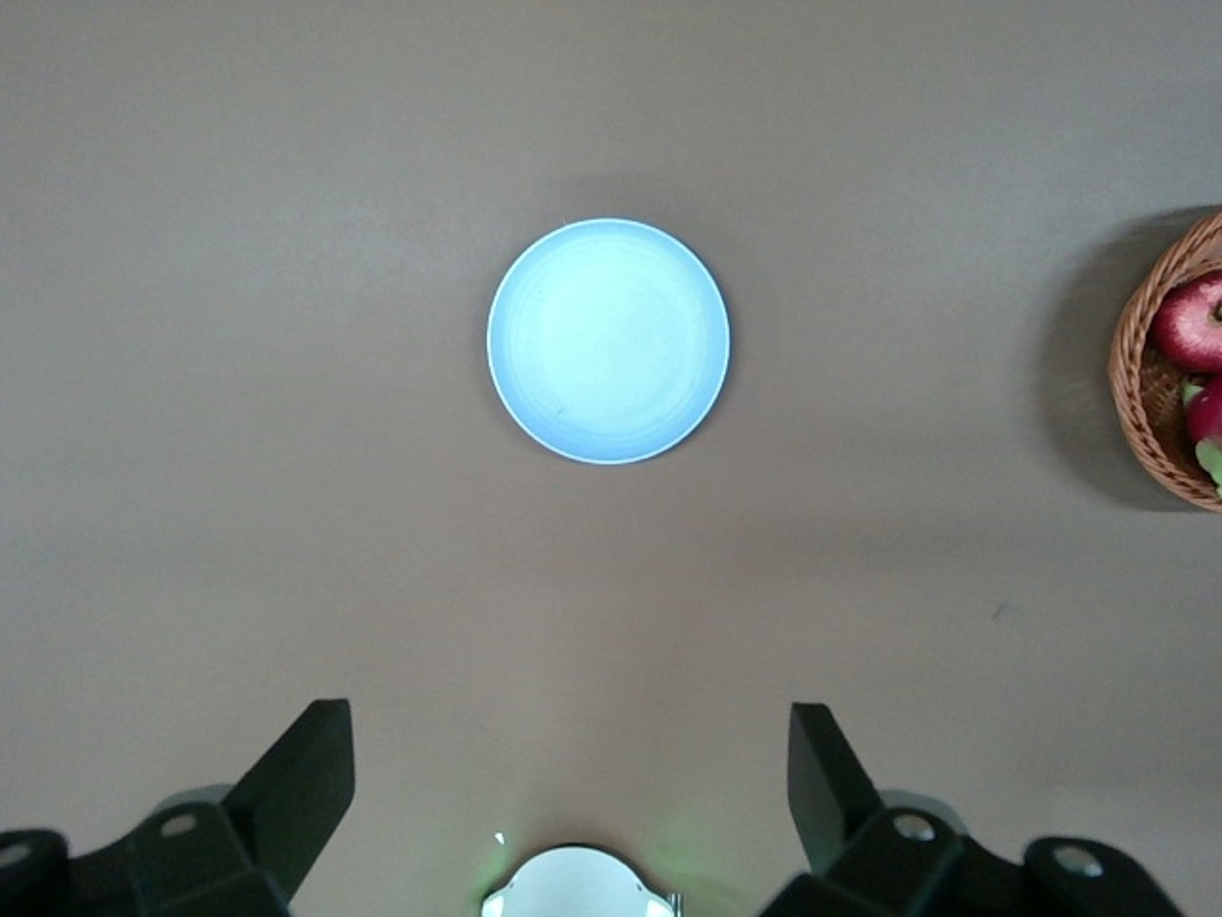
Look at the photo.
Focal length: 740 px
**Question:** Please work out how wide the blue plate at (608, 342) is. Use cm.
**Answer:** 20.2 cm.

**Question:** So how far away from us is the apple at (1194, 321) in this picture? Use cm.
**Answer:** 53.0 cm.

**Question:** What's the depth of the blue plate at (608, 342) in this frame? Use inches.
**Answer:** 24.6 in.

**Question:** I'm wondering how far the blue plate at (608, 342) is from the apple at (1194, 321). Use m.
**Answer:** 0.435 m.

